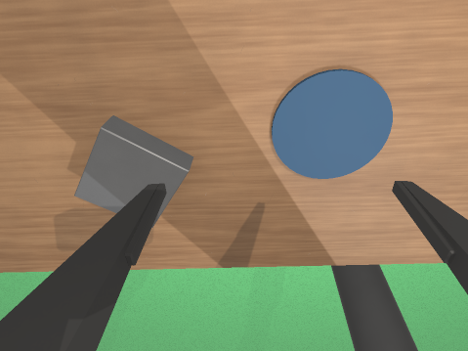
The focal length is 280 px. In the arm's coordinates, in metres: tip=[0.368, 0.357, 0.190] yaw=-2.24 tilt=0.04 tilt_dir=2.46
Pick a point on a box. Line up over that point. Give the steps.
Box: at (130, 166)
Going straight down, the gripper lands at: (266, 93)
Offset right in the image ≈ -0.104 m
Offset up in the image ≈ -0.047 m
Image right, in the arm's axes = (cos(yaw), sin(yaw)) = (cos(-2.24), sin(-2.24)) = (-0.620, -0.784)
Image up, in the arm's axes = (-sin(yaw), cos(yaw)) = (0.784, -0.620)
Move = offset right × image right + offset up × image up = -0.104 × (-0.620, -0.784) + (-0.047) × (0.784, -0.620) = (0.028, 0.111) m
Target = tip + move = (0.368, 0.357) + (0.028, 0.111) = (0.396, 0.468) m
Length of the move = √(0.028² + 0.111²) = 0.114 m
Already lined up (within 0.02 m)? 0.114 ≥ 0.02, so no
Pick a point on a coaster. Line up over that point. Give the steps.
Coaster: at (331, 123)
Going straight down, the gripper lands at: (266, 93)
Offset right in the image ≈ 0.050 m
Offset up in the image ≈ -0.023 m
Image right, in the arm's axes = (cos(yaw), sin(yaw)) = (cos(-2.24), sin(-2.24)) = (-0.620, -0.784)
Image up, in the arm's axes = (-sin(yaw), cos(yaw)) = (0.784, -0.620)
Move = offset right × image right + offset up × image up = 0.050 × (-0.620, -0.784) + (-0.023) × (0.784, -0.620) = (-0.049, -0.025) m
Target = tip + move = (0.368, 0.357) + (-0.049, -0.025) = (0.319, 0.332) m
Length of the move = √((-0.049)² + (-0.025)²) = 0.055 m
Already lined up (within 0.02 m)? 0.055 ≥ 0.02, so no
